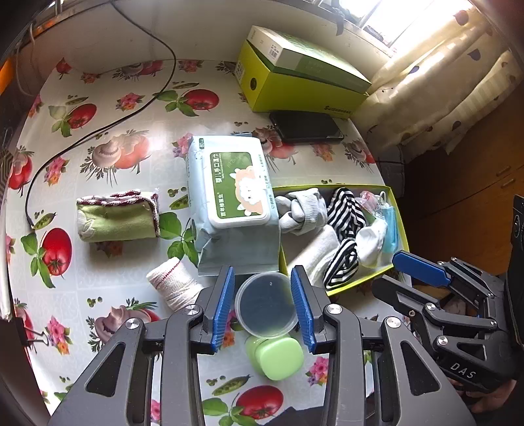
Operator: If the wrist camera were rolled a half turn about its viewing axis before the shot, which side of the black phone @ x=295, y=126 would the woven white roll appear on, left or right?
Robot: right
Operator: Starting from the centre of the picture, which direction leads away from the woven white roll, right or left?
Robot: right
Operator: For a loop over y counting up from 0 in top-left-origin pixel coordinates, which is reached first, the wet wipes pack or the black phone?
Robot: the black phone
